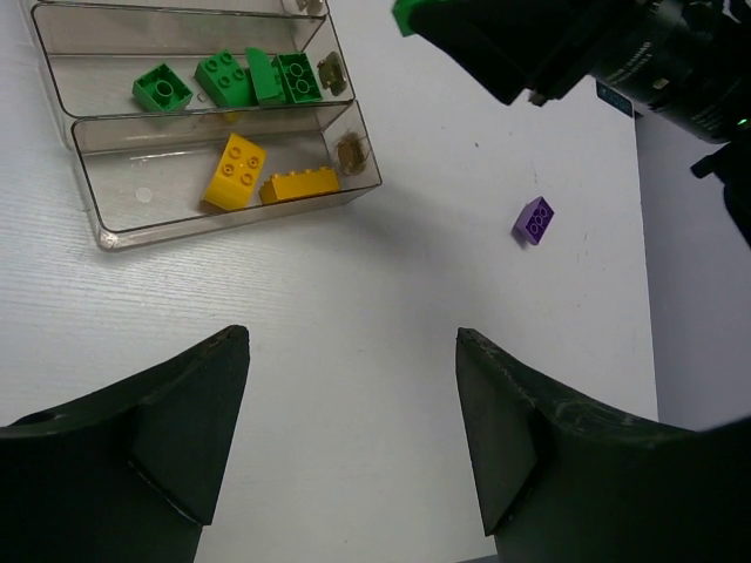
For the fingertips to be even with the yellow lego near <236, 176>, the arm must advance 217mm.
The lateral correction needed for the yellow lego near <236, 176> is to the left.
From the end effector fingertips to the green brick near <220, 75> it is 334mm.
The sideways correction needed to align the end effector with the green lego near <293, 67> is 66mm to the left.
